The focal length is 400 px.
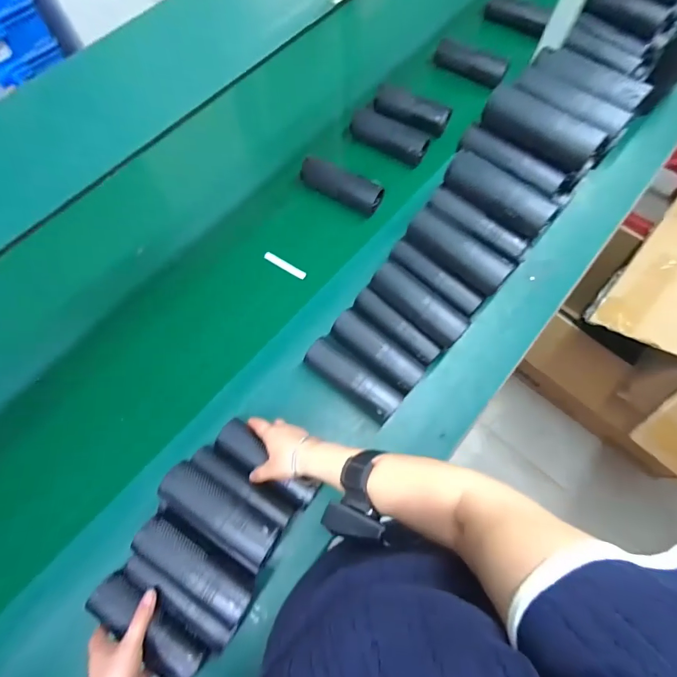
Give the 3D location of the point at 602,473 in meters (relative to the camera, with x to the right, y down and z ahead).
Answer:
(0.863, 0.439, 1.297)

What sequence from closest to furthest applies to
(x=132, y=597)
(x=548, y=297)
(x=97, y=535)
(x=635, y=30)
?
(x=132, y=597) → (x=97, y=535) → (x=548, y=297) → (x=635, y=30)

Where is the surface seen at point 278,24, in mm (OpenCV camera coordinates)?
(-167, -878, 1112)

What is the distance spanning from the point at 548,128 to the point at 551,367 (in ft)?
2.414

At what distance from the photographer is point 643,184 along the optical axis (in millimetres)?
785

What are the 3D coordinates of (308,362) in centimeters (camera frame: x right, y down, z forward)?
(-4.8, 3.9, 63.2)

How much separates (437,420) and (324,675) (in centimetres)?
46.1

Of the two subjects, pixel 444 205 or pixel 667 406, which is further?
pixel 667 406

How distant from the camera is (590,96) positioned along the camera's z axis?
0.539 meters

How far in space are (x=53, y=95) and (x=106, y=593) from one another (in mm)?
1512

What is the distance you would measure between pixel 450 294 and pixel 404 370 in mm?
137

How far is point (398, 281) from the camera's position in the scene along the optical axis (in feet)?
2.028

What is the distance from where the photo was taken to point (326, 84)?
1.060 meters

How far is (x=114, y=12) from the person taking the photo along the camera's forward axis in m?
1.531

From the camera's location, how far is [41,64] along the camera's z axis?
1442 mm

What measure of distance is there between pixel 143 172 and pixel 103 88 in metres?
0.699

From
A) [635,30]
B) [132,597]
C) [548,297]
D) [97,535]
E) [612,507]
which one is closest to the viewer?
[132,597]

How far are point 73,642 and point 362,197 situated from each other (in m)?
0.804

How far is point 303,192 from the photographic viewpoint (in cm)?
84.6

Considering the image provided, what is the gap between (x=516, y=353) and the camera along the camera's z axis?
0.667 meters

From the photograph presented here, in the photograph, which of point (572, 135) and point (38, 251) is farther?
point (38, 251)

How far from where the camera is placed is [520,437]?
147.5cm

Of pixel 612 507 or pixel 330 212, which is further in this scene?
pixel 612 507
